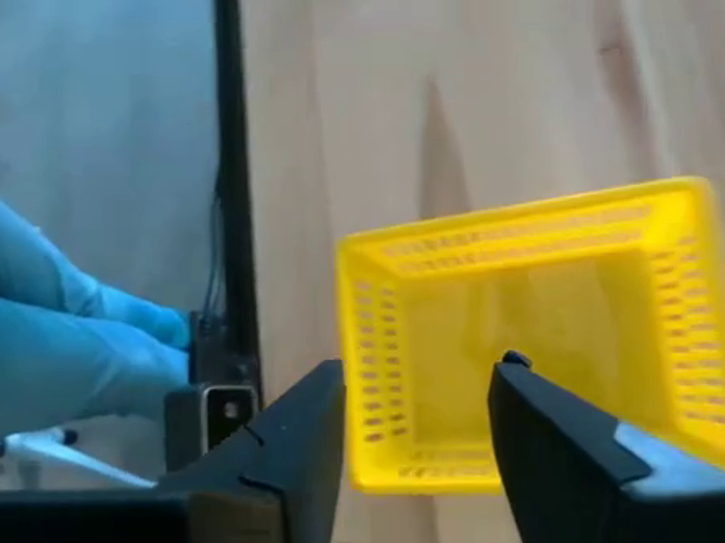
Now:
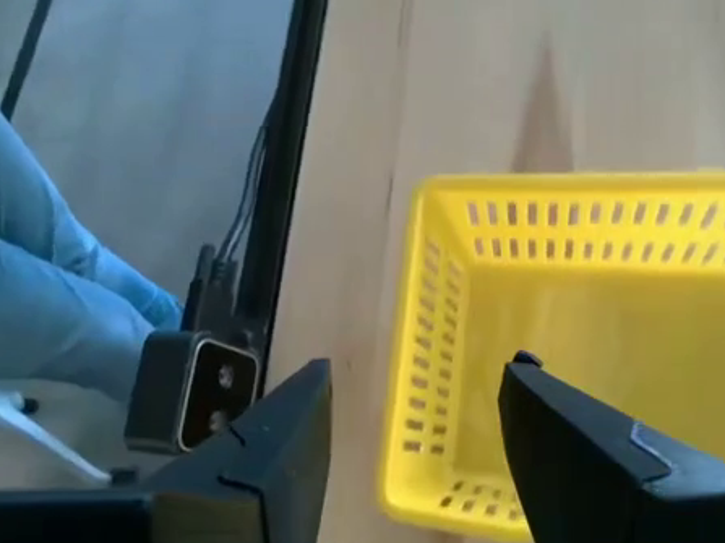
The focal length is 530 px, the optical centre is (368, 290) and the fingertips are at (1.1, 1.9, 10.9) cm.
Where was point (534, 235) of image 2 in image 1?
[442, 255]
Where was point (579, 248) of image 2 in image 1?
[479, 256]
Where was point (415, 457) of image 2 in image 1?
[379, 444]
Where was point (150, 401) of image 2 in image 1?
[181, 441]
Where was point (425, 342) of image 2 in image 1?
[369, 358]
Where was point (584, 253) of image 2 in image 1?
[484, 258]
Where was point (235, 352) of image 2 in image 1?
[234, 389]
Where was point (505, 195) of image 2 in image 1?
[408, 238]
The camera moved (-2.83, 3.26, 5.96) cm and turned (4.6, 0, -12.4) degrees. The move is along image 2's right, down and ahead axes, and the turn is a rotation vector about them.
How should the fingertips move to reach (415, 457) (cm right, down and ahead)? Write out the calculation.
Same point in image 1: (379, 444)
Lens distortion: small
Without the rotation = (379, 444) rotated by (-4.6, 0, 12.4) degrees = (340, 490)
Parallax in x = 340 - 415 = -75 px
Pixels from centre = 340 - 368 = -28 px
Depth = (focal length * move right - pixels from centre * move ahead) / parallax = (530 * (-2.83) - (-28) * 5.96) / (-75) = (-1499.9 - (-166.88)) / (-75) = -1333.02 / (-75) = 17.8 cm
Right of the camera = (x - centre x) * depth / focal length = (415 - 368) * 17.8 / 530 = 1.6 cm
Down from the camera = (y - centre y) * depth / focal length = (457 - 290) * 17.8 / 530 = 5.6 cm
Offset = (right, down, depth) - fingertips = (1.6, 5.6, 17.8) - (1.1, 1.9, 10.9) = (0.5, 3.7, 6.9) cm
Between the fingers? no
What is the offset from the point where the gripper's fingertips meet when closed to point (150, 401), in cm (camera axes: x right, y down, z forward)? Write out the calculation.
Same point in image 1: (181, 441)
Lens distortion: small
Without the rotation = (181, 441) rotated by (-4.6, 0, 12.4) degrees = (143, 443)
Parallax in y = 443 - 401 = 42 px
Pixels from centre = 443 - 290 = 153 px
Depth = (focal length * move down - pixels from centre * move ahead) / parallax = (530 * 3.26 - 153 * 5.96) / 42 = (1727.8 - 911.88) / 42 = 815.92 / 42 = 19.4 cm
Right of the camera = (x - centre x) * depth / focal length = (150 - 368) * 19.4 / 530 = -8.0 cm
Down from the camera = (y - centre y) * depth / focal length = (401 - 290) * 19.4 / 530 = 4.1 cm
Offset = (right, down, depth) - fingertips = (-8.0, 4.1, 19.4) - (1.1, 1.9, 10.9) = (-9.1, 2.2, 8.5) cm
Between the fingers? no
